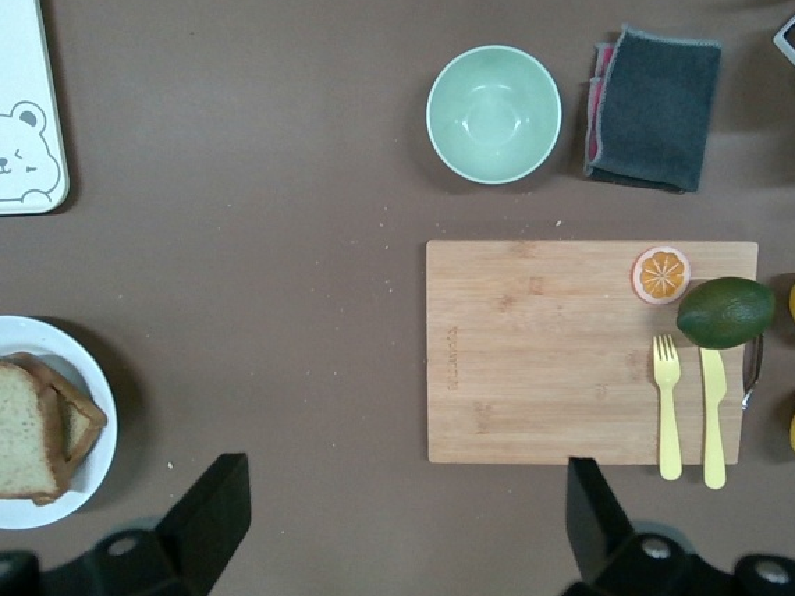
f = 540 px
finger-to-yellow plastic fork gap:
44 cm
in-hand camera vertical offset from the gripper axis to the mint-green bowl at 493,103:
Up 18 cm
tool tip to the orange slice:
43 cm
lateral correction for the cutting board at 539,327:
Right
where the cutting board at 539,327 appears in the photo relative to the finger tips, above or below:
Above
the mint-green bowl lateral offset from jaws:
Right 6 cm
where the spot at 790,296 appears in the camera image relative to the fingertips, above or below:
Above
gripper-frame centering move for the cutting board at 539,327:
Right 11 cm and down 4 cm
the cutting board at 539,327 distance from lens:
55 cm
